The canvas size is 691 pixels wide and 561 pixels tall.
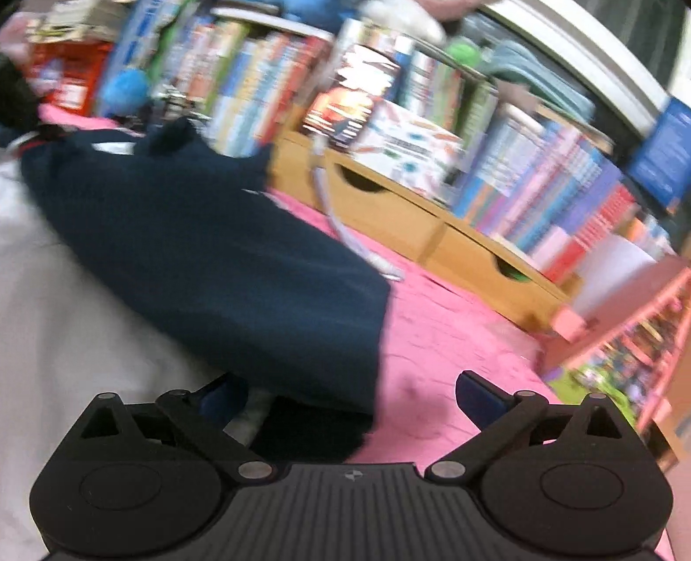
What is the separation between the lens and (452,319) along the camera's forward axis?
1.137ft

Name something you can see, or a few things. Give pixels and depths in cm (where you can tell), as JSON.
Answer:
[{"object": "navy garment", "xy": [223, 257]}, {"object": "pink blanket", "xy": [456, 345], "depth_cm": 30.2}]

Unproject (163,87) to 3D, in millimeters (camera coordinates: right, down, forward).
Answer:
(-284, -305, 395)

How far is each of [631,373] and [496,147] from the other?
336 millimetres

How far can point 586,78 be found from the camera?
1.366 ft

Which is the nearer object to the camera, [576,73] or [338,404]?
[338,404]

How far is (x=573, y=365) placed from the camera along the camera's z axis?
297mm

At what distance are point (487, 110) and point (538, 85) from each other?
0.112 metres

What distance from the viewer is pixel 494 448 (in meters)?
0.060

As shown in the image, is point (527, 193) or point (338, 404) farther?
point (527, 193)

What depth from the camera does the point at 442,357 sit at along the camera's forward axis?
0.273 meters

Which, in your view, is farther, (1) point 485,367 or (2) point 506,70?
(2) point 506,70

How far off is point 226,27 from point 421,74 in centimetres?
30.0

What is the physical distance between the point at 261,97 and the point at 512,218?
1.300 feet

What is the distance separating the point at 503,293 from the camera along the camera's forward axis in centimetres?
42.4

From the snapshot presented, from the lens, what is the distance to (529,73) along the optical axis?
1.226 ft

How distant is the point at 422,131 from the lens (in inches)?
14.87

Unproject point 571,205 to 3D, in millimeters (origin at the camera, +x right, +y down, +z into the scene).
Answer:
(338, -118, 406)
